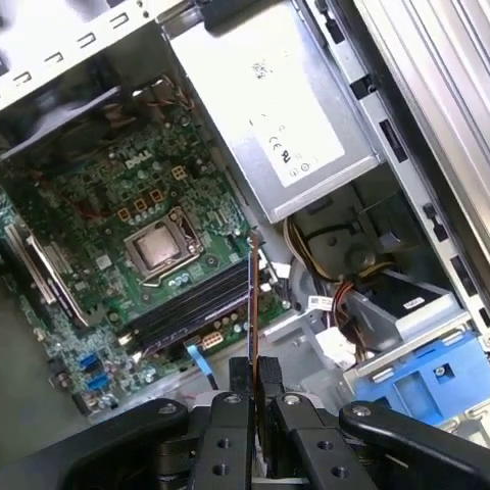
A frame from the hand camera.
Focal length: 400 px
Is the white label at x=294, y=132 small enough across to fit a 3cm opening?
no
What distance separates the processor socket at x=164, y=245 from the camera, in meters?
The processor socket at x=164, y=245 sits about 0.39m away.
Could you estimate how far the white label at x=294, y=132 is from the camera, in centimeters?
The depth is 25cm.
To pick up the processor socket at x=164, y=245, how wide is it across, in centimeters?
Probably around 7cm.
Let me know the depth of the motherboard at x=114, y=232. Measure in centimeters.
The depth is 40cm.
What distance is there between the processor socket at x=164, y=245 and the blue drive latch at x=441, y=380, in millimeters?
I get 256mm.
